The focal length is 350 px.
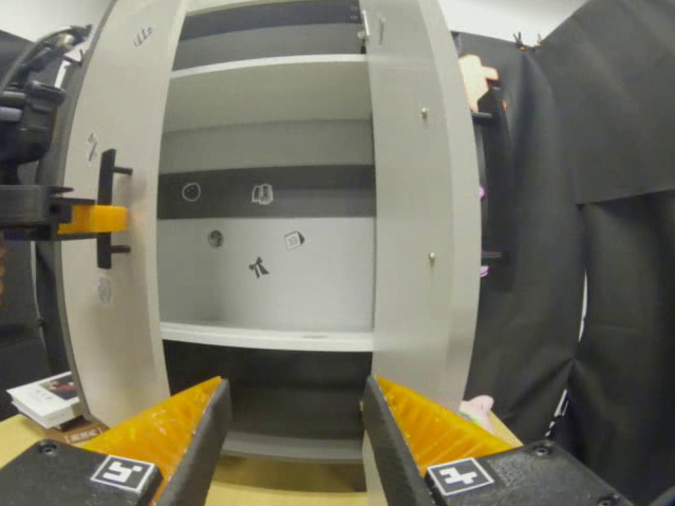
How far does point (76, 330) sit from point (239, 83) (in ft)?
1.721

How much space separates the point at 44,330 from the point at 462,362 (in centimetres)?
130.2

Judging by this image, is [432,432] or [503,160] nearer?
[432,432]

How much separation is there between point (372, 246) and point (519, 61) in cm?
98.7

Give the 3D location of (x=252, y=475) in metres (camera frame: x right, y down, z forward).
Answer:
(-0.158, 0.529, 0.546)

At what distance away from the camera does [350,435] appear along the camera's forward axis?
1.815 feet

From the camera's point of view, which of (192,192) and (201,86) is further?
(192,192)

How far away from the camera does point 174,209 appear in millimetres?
730

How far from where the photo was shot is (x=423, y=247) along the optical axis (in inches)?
8.62

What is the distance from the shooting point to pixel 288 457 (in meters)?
0.487

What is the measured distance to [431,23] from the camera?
0.156 metres

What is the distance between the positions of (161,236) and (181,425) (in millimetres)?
746

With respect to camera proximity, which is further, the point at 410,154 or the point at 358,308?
the point at 358,308

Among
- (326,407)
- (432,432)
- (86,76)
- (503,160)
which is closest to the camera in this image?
(432,432)

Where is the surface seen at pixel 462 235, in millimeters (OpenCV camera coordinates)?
(62, -10, 160)

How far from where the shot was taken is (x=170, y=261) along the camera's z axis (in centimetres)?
74.0

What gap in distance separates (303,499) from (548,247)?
1.015 m

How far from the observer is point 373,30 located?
33.7 centimetres

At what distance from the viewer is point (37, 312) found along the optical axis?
820 mm

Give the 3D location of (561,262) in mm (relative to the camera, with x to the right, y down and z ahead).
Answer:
(732, 35, 928)

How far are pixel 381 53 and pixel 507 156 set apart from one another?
227 millimetres

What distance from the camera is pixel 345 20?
47.9cm

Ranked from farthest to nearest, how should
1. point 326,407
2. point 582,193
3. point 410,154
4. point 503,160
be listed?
1. point 582,193
2. point 326,407
3. point 410,154
4. point 503,160
